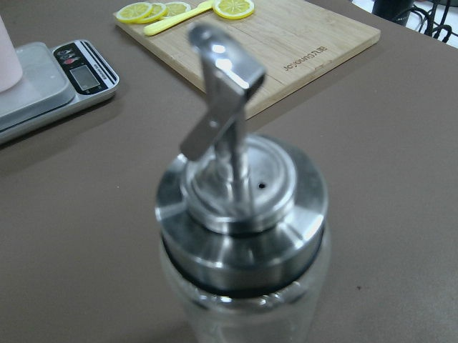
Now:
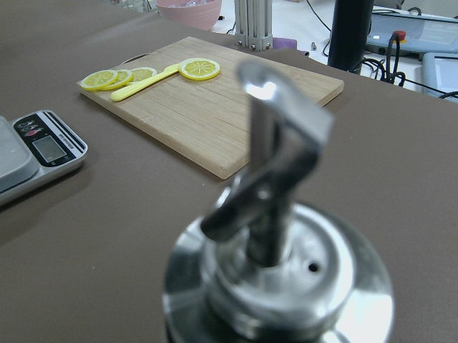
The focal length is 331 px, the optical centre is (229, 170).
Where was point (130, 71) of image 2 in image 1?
[164, 5]
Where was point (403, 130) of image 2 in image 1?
[432, 88]
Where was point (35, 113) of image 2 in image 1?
[73, 42]
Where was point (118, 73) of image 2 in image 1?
[152, 7]
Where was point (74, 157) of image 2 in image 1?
[106, 87]
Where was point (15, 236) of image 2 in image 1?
[53, 154]
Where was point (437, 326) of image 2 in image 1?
[415, 271]
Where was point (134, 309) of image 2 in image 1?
[150, 224]
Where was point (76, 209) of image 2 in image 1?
[106, 135]
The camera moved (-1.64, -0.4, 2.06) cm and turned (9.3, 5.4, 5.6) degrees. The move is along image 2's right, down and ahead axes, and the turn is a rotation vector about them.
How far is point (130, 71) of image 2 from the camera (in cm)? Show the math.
Match in image 1: (164, 5)
Lens distortion: small
Without the rotation = (164, 5) rotated by (-9.3, -5.4, -5.6) degrees = (123, 73)
Disparity in x = 123 - 130 = -7 px, too small to triangulate
Estimated depth ≈ 50.8 cm
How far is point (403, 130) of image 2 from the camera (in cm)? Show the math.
Match in image 1: (432, 88)
Lens distortion: small
Without the rotation = (432, 88) rotated by (-9.3, -5.4, -5.6) degrees = (381, 130)
Disparity in x = 381 - 403 = -22 px
Pixels from centre = 381 - 229 = 152 px
Depth = (focal length * move right - pixels from centre * move ahead) / disparity = (331 * (-1.64) - 152 * 2.06) / (-22) = (-542.84 - 313.12) / (-22) = -855.96 / (-22) = 38.9 cm
